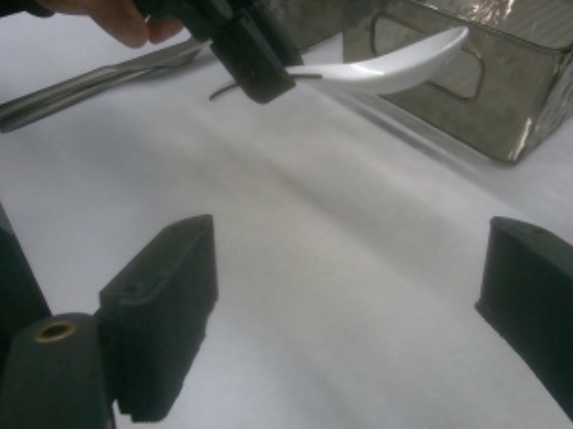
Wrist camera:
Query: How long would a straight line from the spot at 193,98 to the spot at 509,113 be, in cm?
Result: 22.2 centimeters
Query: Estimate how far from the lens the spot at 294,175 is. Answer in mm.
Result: 255 millimeters
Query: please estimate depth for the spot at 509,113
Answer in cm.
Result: 21.8 centimeters
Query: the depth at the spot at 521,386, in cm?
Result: 16.3 centimeters
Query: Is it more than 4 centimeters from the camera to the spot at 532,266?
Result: Yes
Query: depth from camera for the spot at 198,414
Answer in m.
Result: 0.170 meters
